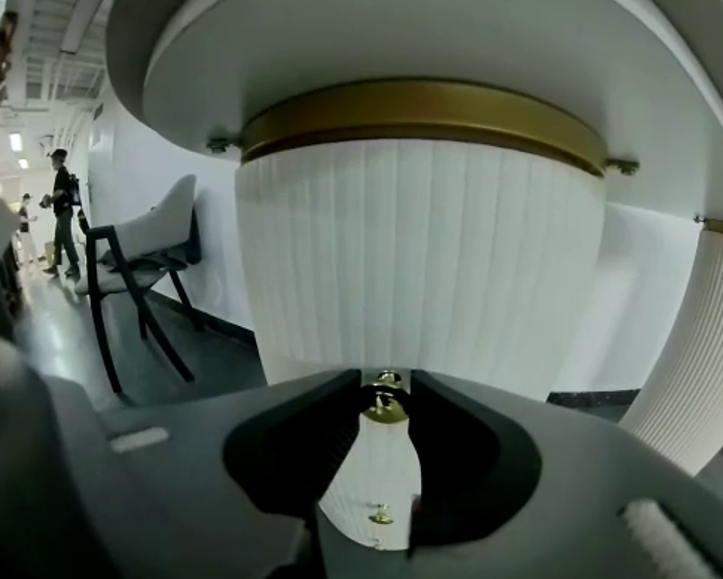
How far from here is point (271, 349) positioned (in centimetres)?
12.9

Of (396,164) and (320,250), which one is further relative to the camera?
(320,250)

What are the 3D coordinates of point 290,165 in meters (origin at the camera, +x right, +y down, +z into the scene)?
(-0.033, -0.054, 0.089)

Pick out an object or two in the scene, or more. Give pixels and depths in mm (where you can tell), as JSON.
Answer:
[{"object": "small brass drawer knob", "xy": [384, 405], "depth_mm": 104}, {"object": "person", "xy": [61, 210]}, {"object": "white ribbed pedestal", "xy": [415, 255], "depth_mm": 89}]

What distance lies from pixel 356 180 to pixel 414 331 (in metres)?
0.070

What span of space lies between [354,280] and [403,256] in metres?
0.024

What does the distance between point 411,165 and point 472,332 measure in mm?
78

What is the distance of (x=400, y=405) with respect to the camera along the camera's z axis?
10.3 cm

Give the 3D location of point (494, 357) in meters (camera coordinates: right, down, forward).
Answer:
(0.065, 0.036, 0.099)

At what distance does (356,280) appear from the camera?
0.098 metres

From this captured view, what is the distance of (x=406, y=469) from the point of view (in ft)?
0.441

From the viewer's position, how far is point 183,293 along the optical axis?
1035mm

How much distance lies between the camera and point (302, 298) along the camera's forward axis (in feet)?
0.352

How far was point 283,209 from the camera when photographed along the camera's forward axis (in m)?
0.097

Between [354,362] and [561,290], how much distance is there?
4.30 inches

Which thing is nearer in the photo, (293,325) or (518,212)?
(518,212)

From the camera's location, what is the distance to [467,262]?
86 millimetres

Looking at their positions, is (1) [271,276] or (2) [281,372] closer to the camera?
(1) [271,276]
